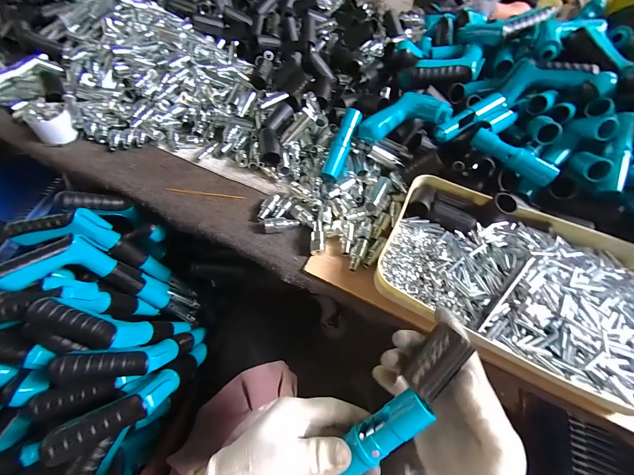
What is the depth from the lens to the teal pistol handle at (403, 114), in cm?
46.8
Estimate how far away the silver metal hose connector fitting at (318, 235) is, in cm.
42.4
